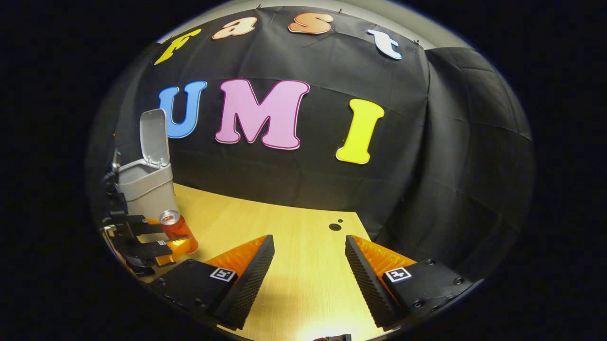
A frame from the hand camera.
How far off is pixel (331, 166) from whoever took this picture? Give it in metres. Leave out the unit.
0.614

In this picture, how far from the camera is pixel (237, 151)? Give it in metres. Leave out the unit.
0.557

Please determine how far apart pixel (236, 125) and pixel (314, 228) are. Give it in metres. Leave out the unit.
0.548

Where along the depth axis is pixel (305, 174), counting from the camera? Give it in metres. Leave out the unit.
0.626

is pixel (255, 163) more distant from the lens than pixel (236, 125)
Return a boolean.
True

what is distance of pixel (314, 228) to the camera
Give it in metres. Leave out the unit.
0.568

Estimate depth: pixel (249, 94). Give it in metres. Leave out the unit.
0.444

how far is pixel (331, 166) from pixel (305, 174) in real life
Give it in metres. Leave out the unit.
0.113

